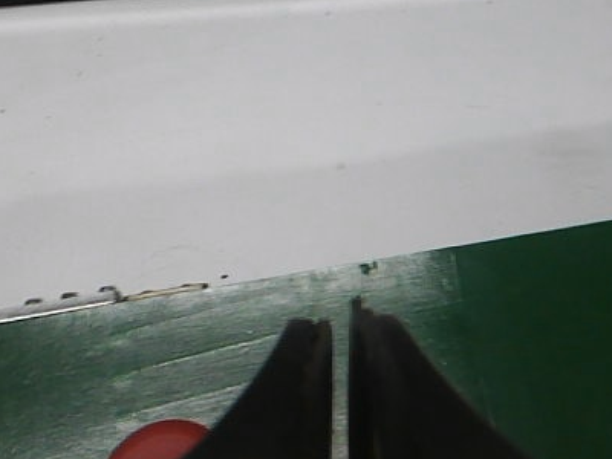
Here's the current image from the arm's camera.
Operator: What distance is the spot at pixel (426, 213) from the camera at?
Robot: The camera is 0.38m from the spot at pixel (426, 213).
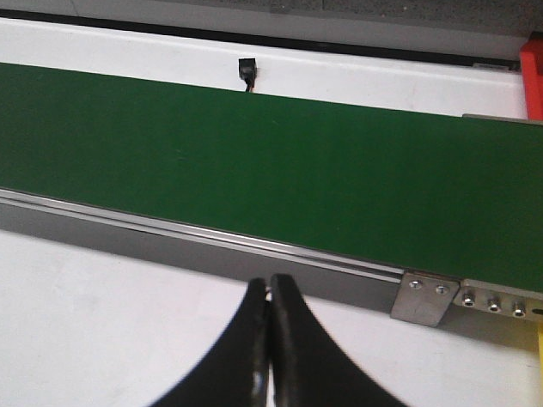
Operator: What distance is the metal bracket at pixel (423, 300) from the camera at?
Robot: The camera is 0.29m from the metal bracket at pixel (423, 300).
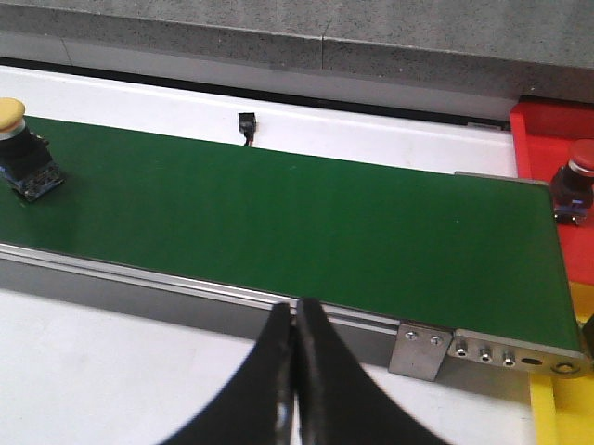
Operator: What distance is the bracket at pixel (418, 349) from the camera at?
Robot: The camera is 0.31m from the bracket at pixel (418, 349).
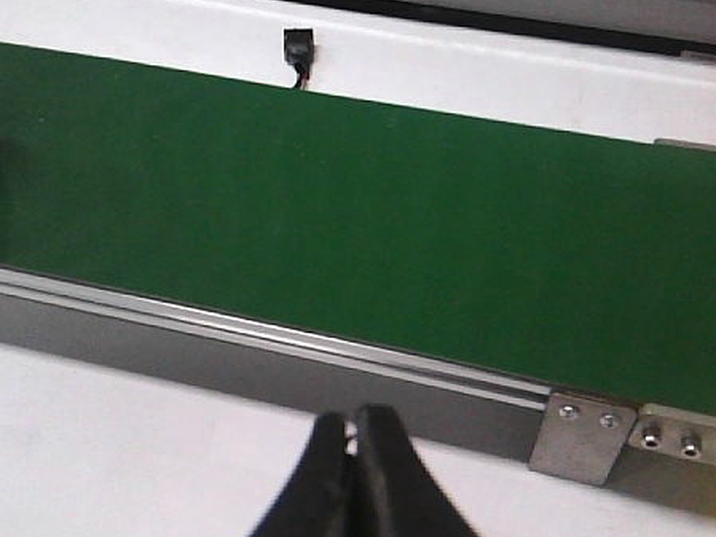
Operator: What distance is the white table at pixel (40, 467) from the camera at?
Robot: The camera is 0.37m from the white table at pixel (40, 467).
